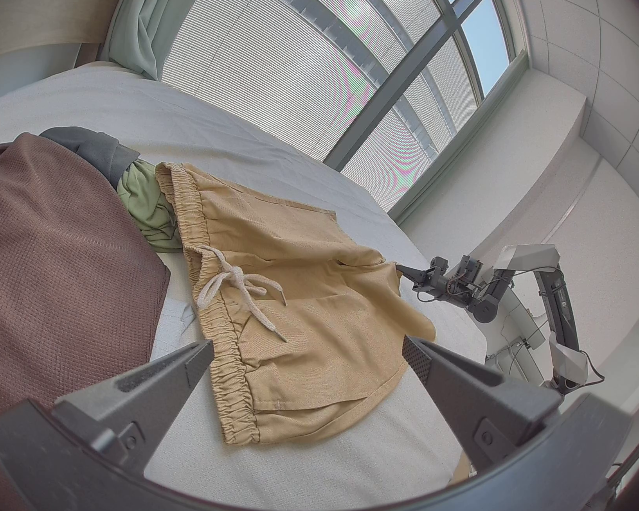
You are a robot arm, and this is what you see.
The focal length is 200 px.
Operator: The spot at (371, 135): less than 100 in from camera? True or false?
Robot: True
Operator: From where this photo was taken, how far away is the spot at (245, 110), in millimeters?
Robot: Roughly 939 mm
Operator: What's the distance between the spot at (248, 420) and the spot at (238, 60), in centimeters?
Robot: Roughly 130.2 cm
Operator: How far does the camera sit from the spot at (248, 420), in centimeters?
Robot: Roughly 13.6 cm
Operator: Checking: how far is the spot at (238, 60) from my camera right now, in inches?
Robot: Roughly 27.7 in
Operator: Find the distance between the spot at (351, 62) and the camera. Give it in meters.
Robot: Roughly 0.948 m
